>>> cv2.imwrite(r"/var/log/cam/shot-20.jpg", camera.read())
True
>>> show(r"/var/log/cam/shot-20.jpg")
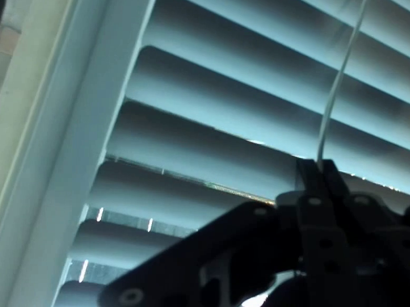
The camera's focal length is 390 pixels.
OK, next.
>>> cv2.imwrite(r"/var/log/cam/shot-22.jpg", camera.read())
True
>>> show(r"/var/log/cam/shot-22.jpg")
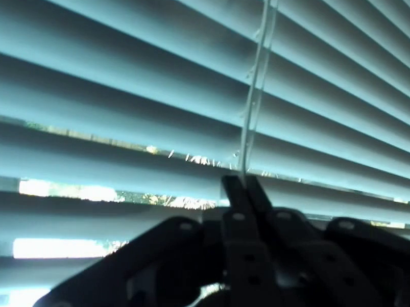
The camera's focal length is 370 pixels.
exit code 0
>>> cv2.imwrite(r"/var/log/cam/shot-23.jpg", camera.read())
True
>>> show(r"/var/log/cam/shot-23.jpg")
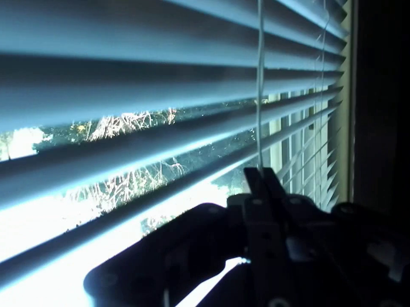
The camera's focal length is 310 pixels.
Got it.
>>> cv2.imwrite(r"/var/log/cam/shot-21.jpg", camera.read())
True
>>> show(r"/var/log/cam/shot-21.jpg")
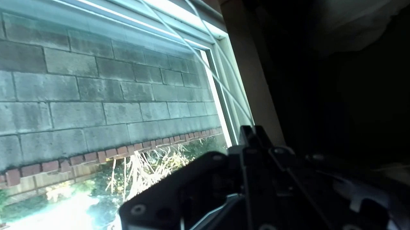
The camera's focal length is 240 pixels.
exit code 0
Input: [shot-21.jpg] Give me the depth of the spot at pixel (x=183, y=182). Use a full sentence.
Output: Looking through the camera, the spot at pixel (x=183, y=182) is about 9.9 cm away.
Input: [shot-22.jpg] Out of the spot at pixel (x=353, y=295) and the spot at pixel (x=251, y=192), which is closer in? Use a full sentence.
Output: Between the spot at pixel (x=353, y=295) and the spot at pixel (x=251, y=192), the lens is nearest to the spot at pixel (x=353, y=295).
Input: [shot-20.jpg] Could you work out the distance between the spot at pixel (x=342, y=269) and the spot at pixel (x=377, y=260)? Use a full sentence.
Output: The real-world distance between the spot at pixel (x=342, y=269) and the spot at pixel (x=377, y=260) is approximately 1.8 cm.
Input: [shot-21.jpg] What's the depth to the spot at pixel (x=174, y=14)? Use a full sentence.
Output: From the look of it, the spot at pixel (x=174, y=14) is 47.5 cm from the camera.
